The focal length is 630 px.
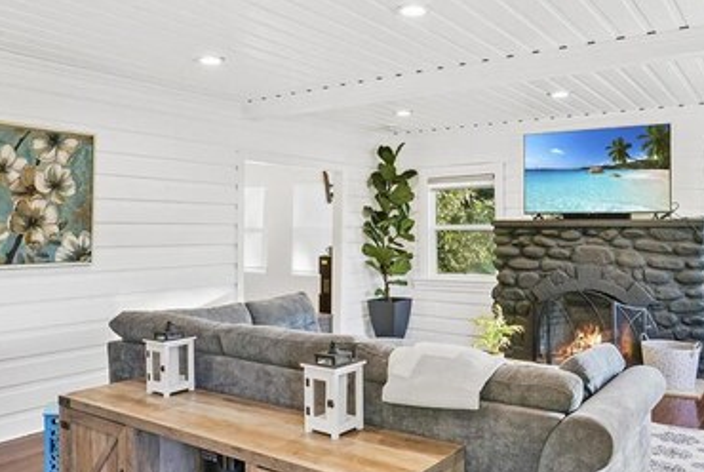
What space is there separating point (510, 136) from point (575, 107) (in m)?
0.94

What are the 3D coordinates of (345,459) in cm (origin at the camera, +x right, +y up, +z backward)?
(-2, -70, -192)

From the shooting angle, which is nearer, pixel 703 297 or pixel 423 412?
pixel 423 412

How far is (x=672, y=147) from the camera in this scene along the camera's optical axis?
560cm

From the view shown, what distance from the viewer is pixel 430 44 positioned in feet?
12.8

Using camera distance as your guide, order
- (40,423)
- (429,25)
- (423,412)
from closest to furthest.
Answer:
(423,412) → (429,25) → (40,423)

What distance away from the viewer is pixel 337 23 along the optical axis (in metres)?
3.60

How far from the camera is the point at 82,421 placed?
8.96ft

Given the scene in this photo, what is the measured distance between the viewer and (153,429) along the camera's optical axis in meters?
2.40

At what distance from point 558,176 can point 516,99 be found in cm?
97

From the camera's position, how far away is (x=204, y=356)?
9.75 feet

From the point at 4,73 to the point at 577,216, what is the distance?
4660 millimetres

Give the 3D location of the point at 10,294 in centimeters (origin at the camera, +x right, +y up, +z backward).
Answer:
(-223, -40, -440)

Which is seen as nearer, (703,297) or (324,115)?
(703,297)

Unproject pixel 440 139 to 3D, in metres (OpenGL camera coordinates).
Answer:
(1.02, 1.07, -7.11)

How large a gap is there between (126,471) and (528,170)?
477 cm

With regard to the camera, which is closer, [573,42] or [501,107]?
[573,42]

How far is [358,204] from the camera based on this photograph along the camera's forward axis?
7.10 metres

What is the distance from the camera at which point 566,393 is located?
6.48ft

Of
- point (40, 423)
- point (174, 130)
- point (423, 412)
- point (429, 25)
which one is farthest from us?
point (174, 130)

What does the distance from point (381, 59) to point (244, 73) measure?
1.08 metres

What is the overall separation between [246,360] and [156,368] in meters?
0.41

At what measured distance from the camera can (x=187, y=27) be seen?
12.3 feet
